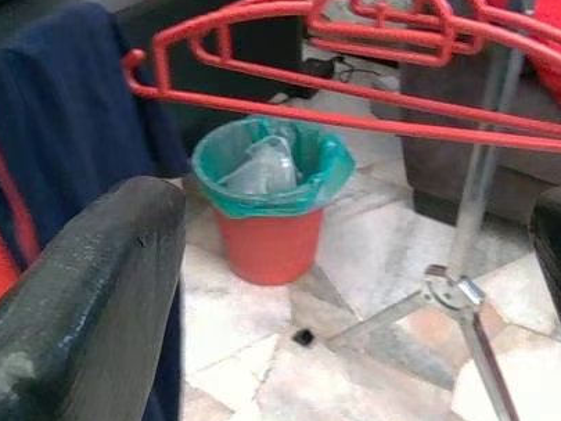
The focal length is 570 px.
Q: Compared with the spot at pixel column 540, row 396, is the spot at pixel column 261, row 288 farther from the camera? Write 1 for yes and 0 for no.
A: 1
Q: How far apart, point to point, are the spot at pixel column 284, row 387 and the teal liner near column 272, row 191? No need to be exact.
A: 32 cm or so.
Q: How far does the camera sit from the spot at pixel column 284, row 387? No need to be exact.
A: 93 cm.
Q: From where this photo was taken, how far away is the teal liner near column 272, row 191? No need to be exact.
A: Close to 98 cm.
